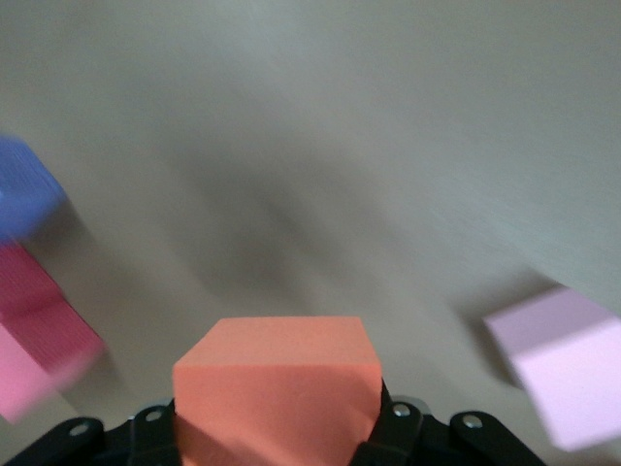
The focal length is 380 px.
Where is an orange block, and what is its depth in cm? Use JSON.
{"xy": [275, 390], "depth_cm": 10.4}
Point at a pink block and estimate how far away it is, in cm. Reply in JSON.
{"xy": [559, 340], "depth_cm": 20.9}
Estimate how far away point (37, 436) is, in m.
0.359
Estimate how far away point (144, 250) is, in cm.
31.2
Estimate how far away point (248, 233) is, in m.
0.294
